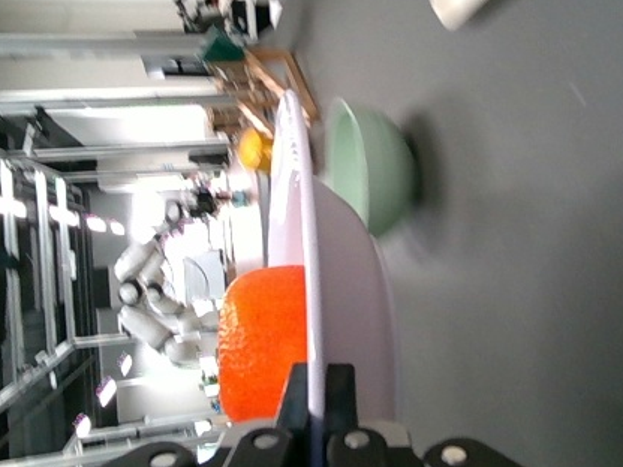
Which is closer to the camera if you compare the orange at (264, 342) and the plate at (316, 229)? The plate
Estimate the distance that separates point (253, 439) and the orange at (264, 342). Approx. 3.4 inches
Depth of point (243, 86) from the viewer? Approx. 43.6 inches
Give me the range from the camera to point (253, 439). Approx. 4.8 inches
If I'm looking through this camera, how far away is point (423, 282)? Approx. 19.7 inches
Tell me the distance between the camera and point (405, 397). Approx. 22.8 inches
I want to know how far point (562, 222) is from the camera. Approx. 11.5 inches
